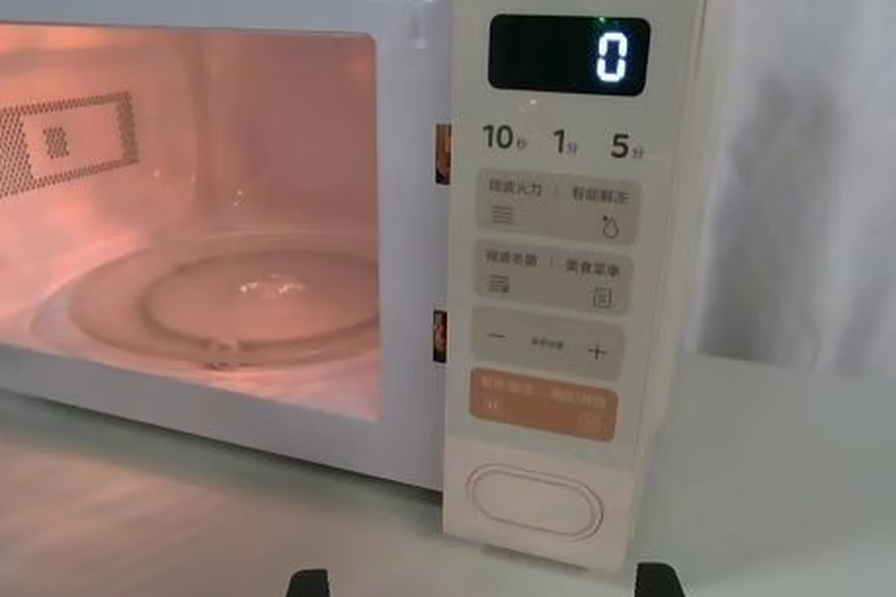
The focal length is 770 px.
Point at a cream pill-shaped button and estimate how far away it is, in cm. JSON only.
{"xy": [537, 500], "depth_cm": 32.5}
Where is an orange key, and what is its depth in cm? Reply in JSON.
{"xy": [545, 406], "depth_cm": 30.6}
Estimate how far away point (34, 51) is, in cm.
49.9
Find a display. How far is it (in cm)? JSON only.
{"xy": [569, 55], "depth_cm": 25.4}
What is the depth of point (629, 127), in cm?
25.6
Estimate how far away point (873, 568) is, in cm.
35.5
